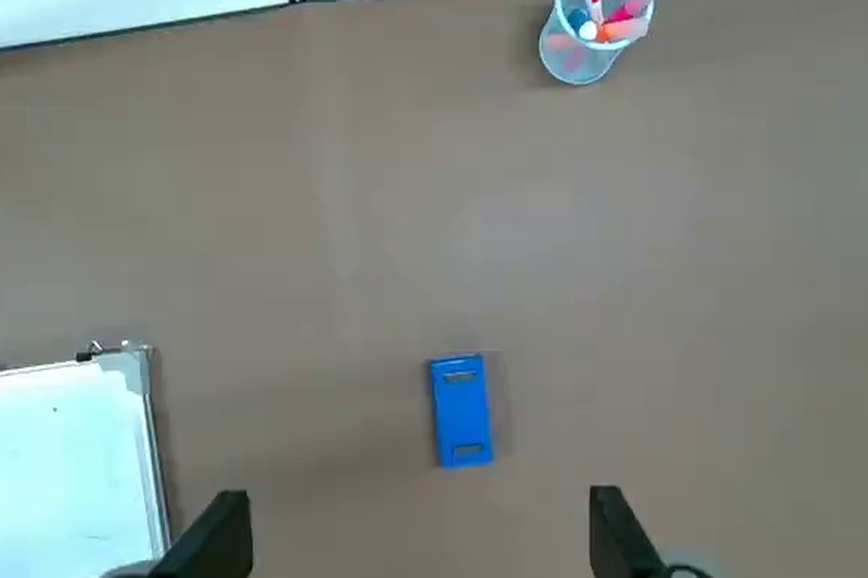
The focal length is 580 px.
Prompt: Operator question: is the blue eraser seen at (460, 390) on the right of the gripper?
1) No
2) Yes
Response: 2

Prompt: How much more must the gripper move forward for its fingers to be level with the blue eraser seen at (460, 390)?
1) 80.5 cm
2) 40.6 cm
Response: 2

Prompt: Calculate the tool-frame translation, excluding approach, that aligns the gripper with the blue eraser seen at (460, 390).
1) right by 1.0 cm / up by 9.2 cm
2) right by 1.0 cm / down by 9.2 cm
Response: 2

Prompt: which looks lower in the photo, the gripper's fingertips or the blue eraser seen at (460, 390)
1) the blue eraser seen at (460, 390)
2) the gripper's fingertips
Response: 2

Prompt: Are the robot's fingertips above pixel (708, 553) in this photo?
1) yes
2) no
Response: 1

